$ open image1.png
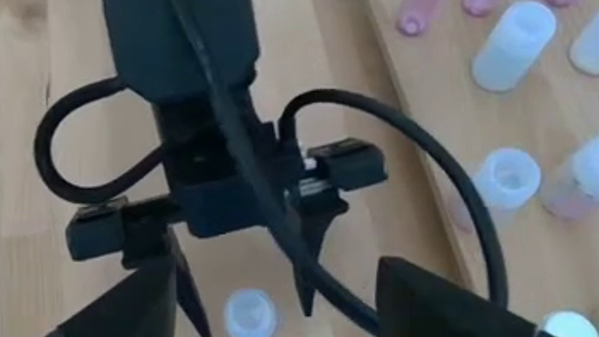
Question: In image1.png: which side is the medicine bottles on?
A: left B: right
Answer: B: right

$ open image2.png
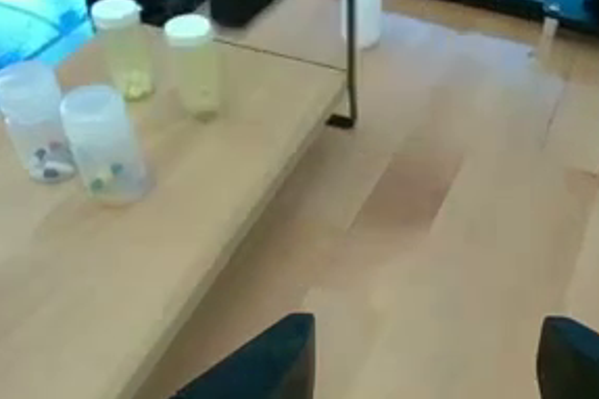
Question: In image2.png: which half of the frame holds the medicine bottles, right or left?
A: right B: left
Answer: B: left

